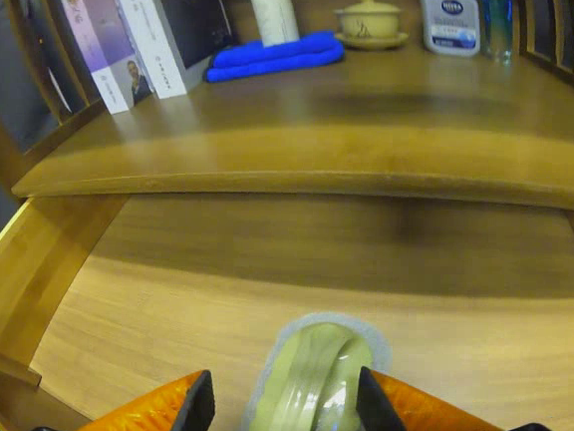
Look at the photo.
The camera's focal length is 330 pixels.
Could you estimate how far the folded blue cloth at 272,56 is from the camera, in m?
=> About 0.285 m
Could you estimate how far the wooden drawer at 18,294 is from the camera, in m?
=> About 0.232 m
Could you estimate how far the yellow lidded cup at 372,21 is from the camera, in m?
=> About 0.282 m
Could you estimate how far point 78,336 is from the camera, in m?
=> About 0.242 m
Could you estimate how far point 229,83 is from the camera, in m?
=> About 0.298 m
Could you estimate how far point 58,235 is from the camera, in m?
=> About 0.280 m
